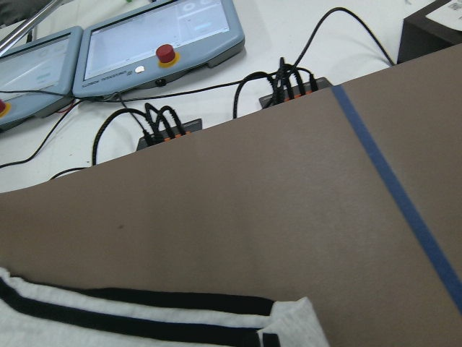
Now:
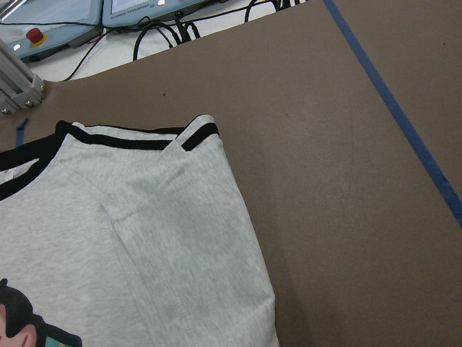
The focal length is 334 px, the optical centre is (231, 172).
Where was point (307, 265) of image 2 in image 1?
out of view
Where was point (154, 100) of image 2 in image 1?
[107, 236]
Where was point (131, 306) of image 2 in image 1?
out of view
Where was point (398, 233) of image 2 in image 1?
out of view
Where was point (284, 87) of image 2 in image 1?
[285, 231]
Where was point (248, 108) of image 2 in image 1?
[233, 265]
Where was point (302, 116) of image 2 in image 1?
[311, 288]
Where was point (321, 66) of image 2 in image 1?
[336, 199]
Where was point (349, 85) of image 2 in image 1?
[380, 238]
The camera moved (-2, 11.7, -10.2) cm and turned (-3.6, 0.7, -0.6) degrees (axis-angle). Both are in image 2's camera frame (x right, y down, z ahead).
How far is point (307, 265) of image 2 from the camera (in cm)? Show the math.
In image 1: out of view, so can't triangulate
Depth ≈ 25.0 cm
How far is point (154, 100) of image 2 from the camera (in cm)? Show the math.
In image 1: (107, 236)
Lens distortion: small
With the camera's turn undone = (107, 236) rotated by (3.6, -0.7, 0.6) degrees = (103, 213)
Parallax in y = 213 - 100 = 113 px
Pixels from centre = 213 - 172 = 41 px
Depth = (focal length × move down - pixels from centre × move ahead) / parallax = (334 × 11.7 - 41 × (-10.2)) / 113 = (3907.8 - (-418.2)) / 113 = 4326 / 113 = 38.3 cm
